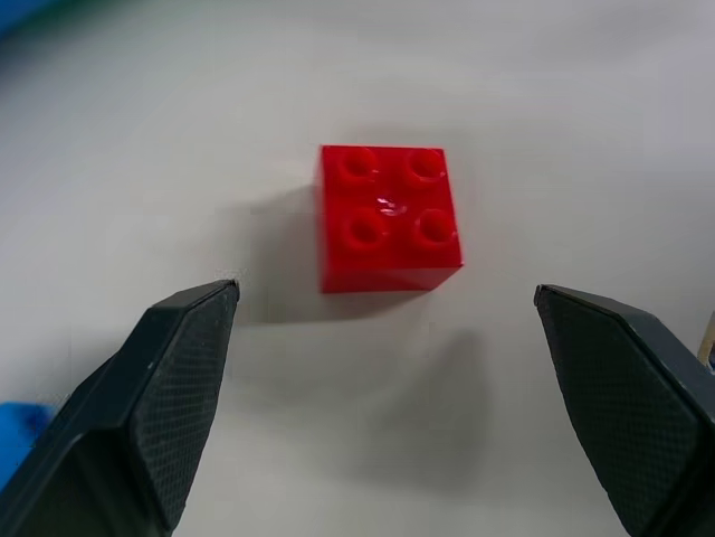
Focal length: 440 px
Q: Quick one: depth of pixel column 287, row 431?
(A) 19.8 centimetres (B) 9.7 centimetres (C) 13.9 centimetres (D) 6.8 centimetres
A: (B) 9.7 centimetres
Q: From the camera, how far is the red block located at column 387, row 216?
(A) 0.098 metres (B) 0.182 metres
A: (A) 0.098 metres
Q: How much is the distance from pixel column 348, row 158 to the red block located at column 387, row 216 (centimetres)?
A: 1.6 centimetres
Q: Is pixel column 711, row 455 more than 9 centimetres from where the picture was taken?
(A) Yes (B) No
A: (B) No
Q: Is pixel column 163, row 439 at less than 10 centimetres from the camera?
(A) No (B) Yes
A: (B) Yes
